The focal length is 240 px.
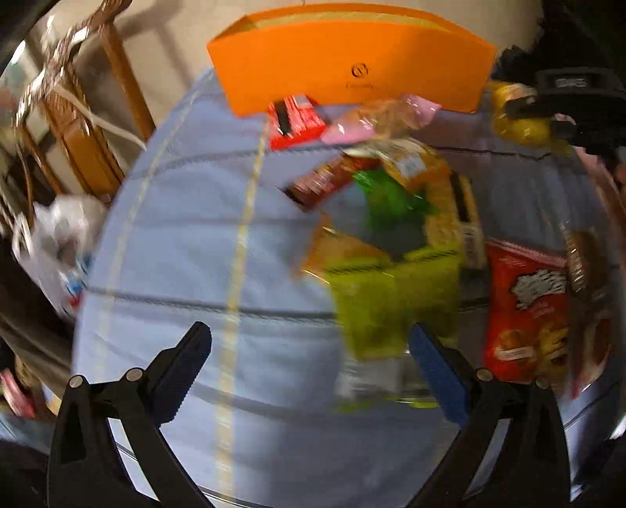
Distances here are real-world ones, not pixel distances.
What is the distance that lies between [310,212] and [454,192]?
119 mm

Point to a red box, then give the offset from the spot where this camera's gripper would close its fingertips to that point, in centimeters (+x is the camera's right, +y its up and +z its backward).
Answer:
(294, 120), offset (-1.4, 17.1, -8.2)

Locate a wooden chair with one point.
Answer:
(86,128)

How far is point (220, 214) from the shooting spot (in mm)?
199

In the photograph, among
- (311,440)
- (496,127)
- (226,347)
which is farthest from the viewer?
(496,127)

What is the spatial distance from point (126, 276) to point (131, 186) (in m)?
0.137

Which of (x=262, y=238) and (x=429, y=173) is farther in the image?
(x=262, y=238)

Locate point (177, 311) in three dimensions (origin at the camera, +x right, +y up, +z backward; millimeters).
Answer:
(-104, -43, -168)

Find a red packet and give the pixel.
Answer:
(524,309)

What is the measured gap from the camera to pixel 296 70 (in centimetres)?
19.5

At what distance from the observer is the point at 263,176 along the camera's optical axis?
21.0 cm

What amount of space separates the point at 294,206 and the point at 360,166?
0.062 metres

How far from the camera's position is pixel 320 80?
0.207 metres

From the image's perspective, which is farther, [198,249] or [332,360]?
[198,249]

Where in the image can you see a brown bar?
(321, 183)

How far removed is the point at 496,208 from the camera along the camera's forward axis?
0.553 ft

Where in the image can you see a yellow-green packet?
(395,305)

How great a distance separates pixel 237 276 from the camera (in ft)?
0.568

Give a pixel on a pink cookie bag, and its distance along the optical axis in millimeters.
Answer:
(376, 117), 162 millimeters

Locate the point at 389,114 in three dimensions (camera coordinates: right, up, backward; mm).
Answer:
(66, 117, -164)

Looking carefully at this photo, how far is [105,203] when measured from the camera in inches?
19.24

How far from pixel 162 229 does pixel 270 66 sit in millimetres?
200

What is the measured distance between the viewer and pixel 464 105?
0.690 feet
